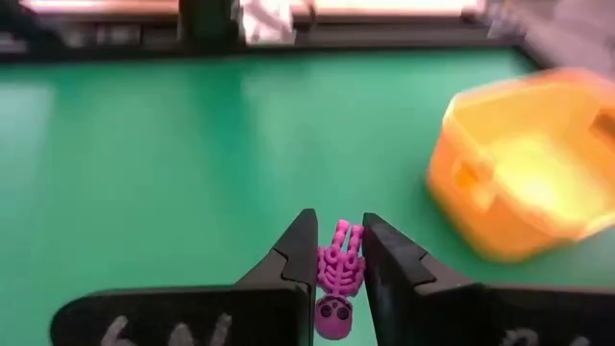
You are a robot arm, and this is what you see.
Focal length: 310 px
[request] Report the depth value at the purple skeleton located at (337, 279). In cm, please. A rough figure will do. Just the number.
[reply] 9
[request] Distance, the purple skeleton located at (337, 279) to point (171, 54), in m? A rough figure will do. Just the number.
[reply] 0.29
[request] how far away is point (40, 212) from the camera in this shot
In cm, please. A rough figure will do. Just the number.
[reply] 19
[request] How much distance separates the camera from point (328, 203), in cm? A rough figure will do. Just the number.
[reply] 22
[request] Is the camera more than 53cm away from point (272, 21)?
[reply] no
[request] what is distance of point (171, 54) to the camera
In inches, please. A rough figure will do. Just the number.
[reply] 12
